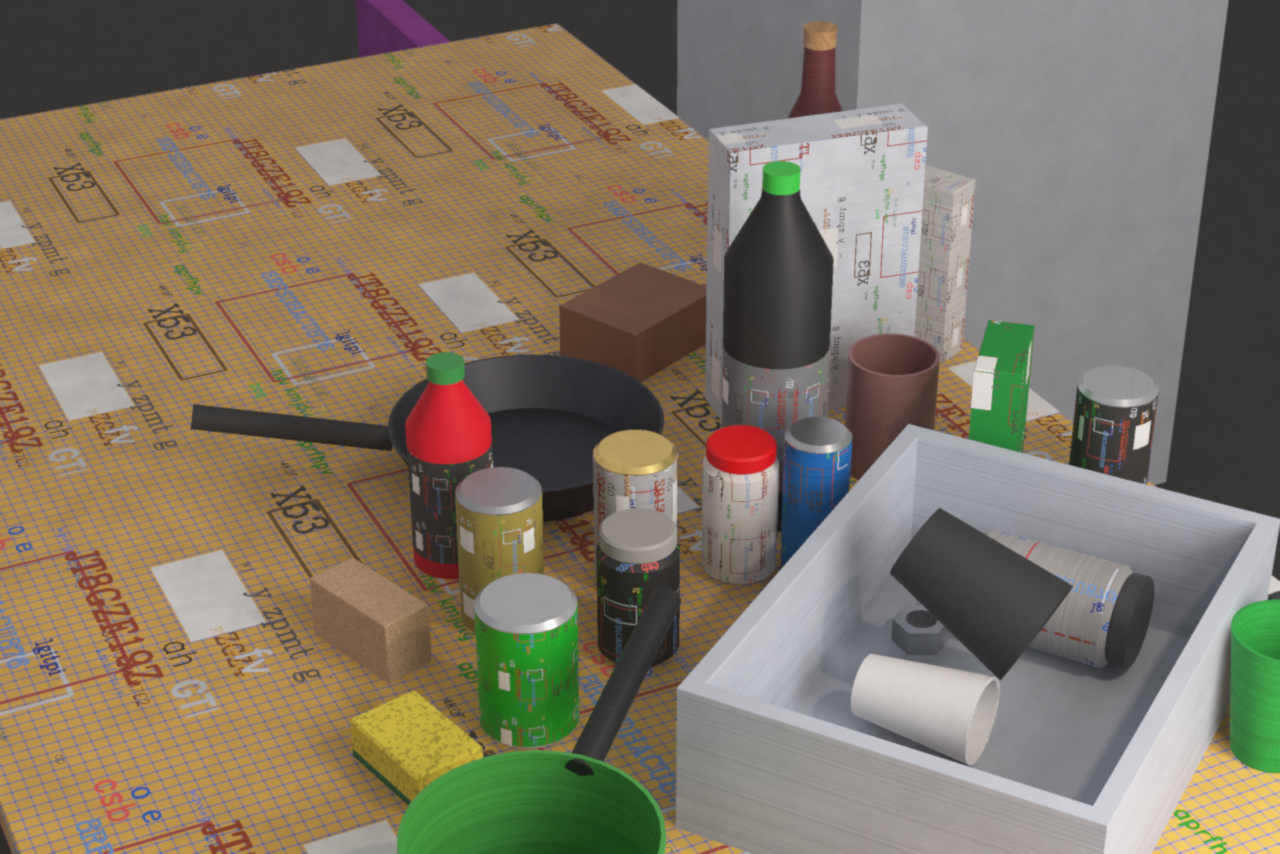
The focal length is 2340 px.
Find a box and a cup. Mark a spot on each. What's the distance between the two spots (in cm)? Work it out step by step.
Box: at (371, 620), depth: about 175.6 cm
Cup: at (928, 704), depth: about 165.9 cm
Gap across the image: about 41.0 cm
Depth gap = 175.6 - 165.9 = 9.7 cm
Distance = sqrt(gap across the image^2 + depth gap^2) = sqrt(41.0^2 + 9.7^2) = 42.1 cm
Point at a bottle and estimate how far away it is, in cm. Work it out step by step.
Location: (776, 314)
Edge pixels: (723, 344), (829, 347)
Span in pixels = sqrt((829 - 723)^2 + (347 - 344)^2) = 106 px
Physical span: about 8.6 cm
Distance from the camera = focal length * physical span / span in pixels = 2340 * 8.6 / 106 = 189.8 cm
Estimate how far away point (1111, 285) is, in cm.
341.3
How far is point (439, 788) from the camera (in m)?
1.525
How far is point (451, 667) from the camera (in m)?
1.791
